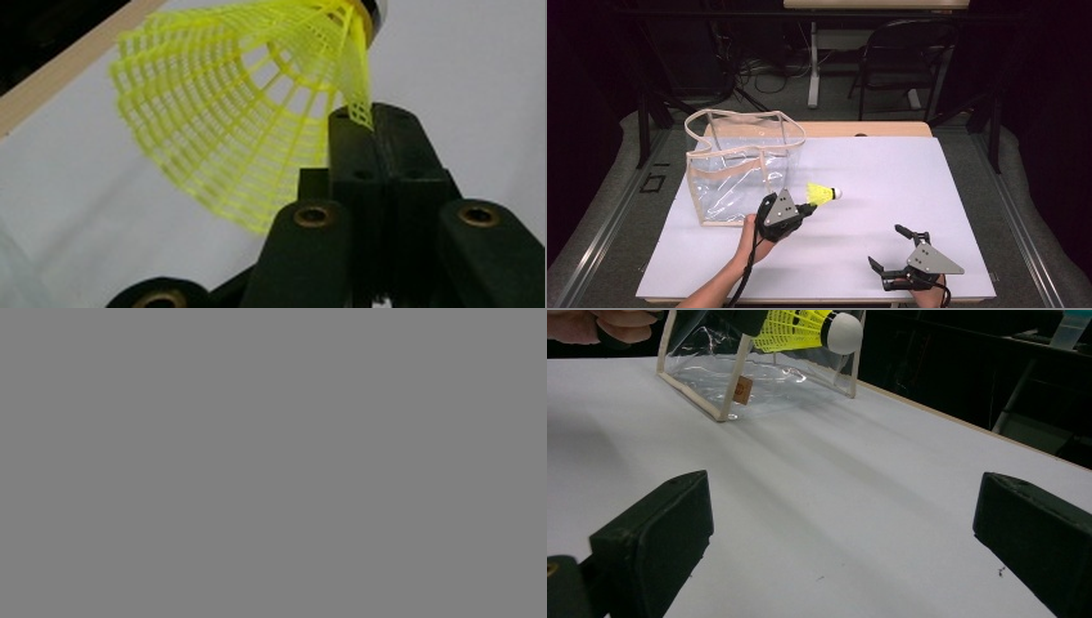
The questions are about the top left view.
By my estimate, point (16, 134) is 38 cm from the camera.
In camera coordinates, point (413, 51) has a depth of 32 cm.
Point (125, 283) sits 26 cm from the camera.
Going straight from point (16, 134) to point (125, 283) covers 19 cm.
The distance between the lens and point (101, 221) is 29 cm.
Relative to the camera, point (294, 219) sits at a depth of 7 cm.
